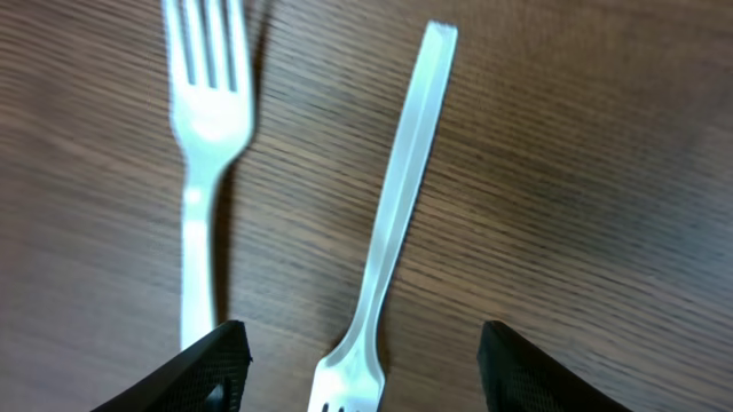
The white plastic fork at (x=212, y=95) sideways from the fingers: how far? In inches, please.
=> Left: 2.0in
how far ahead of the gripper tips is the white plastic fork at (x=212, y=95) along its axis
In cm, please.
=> Roughly 5.4cm
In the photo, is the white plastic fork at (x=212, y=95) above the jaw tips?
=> Yes
